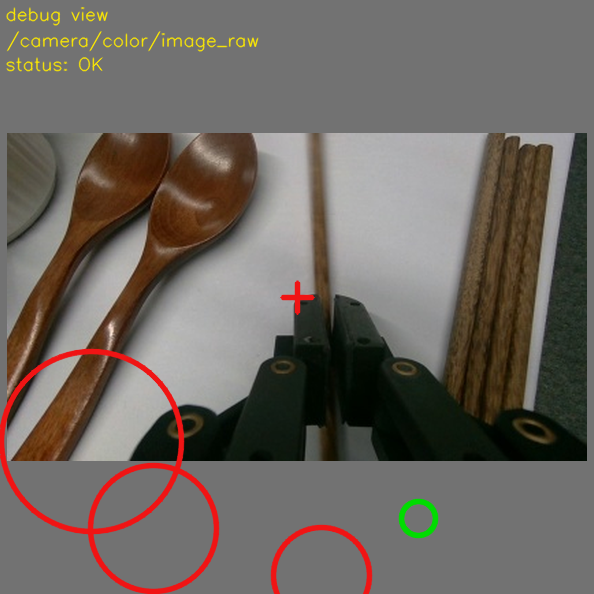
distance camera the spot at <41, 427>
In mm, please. 99 mm
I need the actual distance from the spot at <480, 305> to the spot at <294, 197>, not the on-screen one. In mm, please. 91 mm
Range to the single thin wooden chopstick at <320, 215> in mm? 135 mm
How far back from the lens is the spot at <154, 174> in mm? 138 mm
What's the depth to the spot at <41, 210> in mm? 139 mm
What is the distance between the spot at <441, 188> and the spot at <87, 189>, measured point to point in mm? 162 mm
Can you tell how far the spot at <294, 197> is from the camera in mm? 140 mm
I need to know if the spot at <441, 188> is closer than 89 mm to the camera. no
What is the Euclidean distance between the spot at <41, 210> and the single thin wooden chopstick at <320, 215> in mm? 131 mm
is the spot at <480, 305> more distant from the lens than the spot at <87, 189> no
